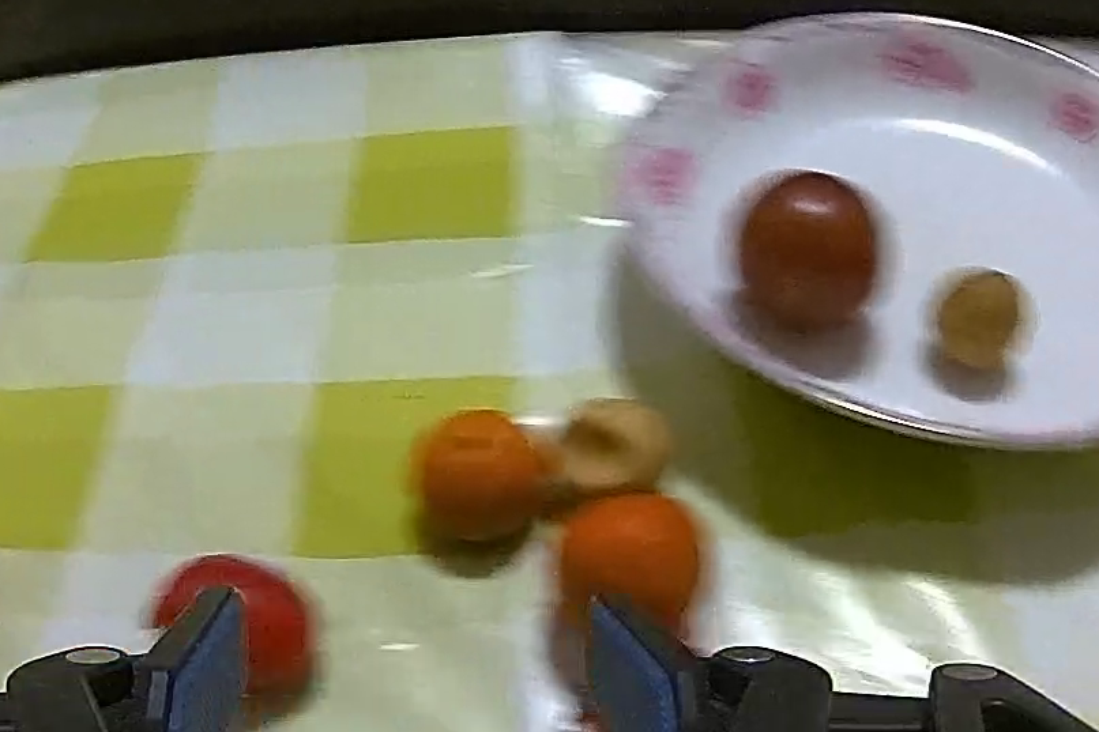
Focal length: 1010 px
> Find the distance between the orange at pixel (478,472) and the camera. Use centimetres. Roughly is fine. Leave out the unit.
22
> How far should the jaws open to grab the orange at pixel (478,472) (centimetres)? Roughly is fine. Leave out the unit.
3
